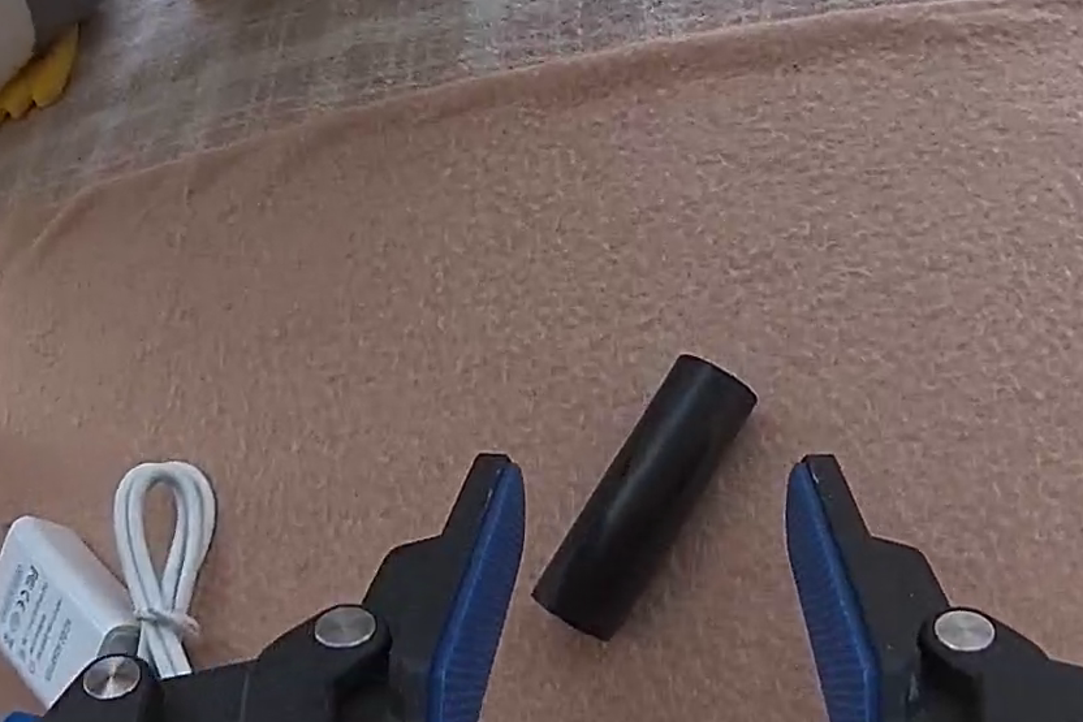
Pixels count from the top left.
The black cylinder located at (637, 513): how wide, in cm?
1.6 centimetres
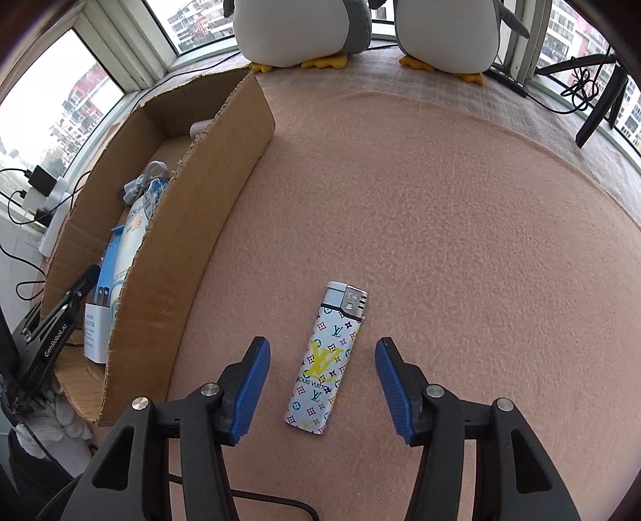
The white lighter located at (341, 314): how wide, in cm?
2.2 centimetres
